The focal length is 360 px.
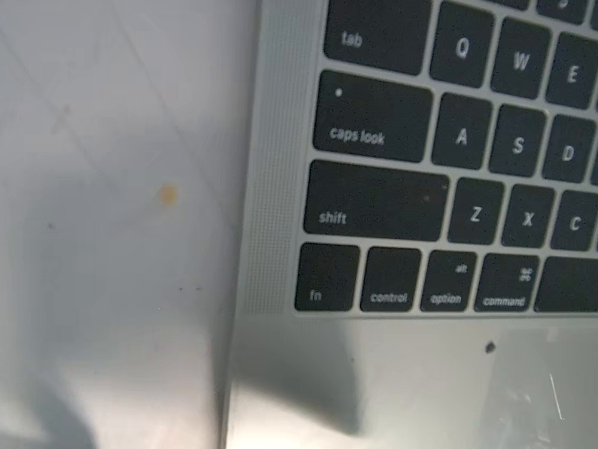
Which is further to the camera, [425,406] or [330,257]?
[425,406]

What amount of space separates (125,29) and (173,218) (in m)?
0.040

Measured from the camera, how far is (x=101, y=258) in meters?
0.079

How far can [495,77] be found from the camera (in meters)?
0.113

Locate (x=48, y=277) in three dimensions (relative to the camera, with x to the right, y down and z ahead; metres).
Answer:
(-0.058, 0.011, 0.075)

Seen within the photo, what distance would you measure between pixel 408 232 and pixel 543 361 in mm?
71

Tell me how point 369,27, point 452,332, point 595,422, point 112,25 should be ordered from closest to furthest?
point 112,25, point 369,27, point 452,332, point 595,422

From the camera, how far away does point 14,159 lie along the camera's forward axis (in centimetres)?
7.0

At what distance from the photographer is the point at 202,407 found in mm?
93

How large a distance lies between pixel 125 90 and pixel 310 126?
0.045 meters

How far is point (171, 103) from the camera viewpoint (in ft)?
0.270

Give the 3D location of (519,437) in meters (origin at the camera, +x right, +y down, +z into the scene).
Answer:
(0.076, 0.070, 0.137)

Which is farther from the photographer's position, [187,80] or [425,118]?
[425,118]

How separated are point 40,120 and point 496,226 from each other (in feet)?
0.410

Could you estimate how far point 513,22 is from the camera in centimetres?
11.3

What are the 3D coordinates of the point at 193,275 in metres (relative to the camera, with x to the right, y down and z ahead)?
(-0.027, 0.012, 0.088)

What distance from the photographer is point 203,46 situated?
0.084 meters

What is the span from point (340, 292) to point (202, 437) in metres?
0.054

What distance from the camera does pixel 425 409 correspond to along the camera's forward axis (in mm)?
123

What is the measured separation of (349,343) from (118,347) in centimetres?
6.5

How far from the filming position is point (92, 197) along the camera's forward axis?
77 millimetres

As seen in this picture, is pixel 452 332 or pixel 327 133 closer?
pixel 327 133

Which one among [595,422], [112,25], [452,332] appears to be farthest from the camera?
[595,422]
